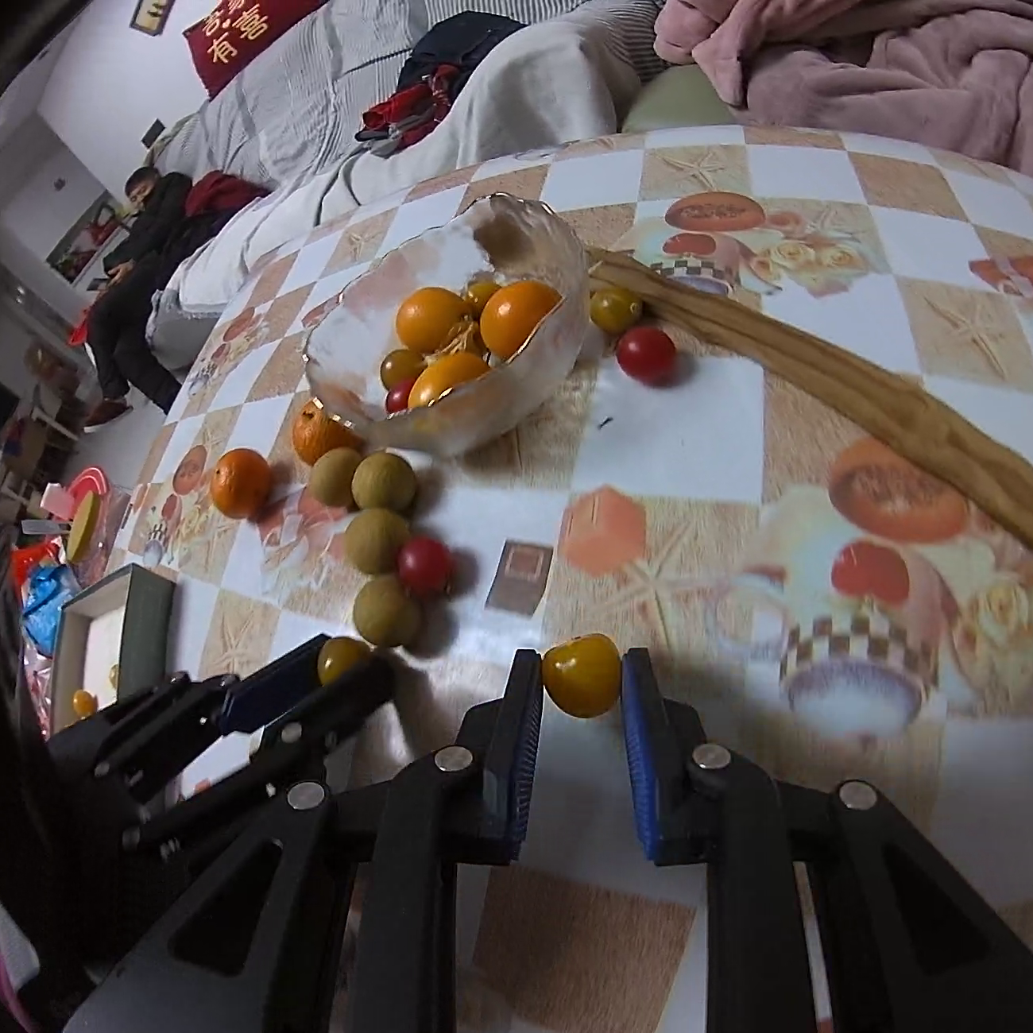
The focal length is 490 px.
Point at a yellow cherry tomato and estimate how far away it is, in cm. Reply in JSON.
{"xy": [581, 674], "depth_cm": 11.8}
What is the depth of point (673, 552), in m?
0.152
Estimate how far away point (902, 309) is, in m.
0.158
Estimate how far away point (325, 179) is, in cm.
70.6
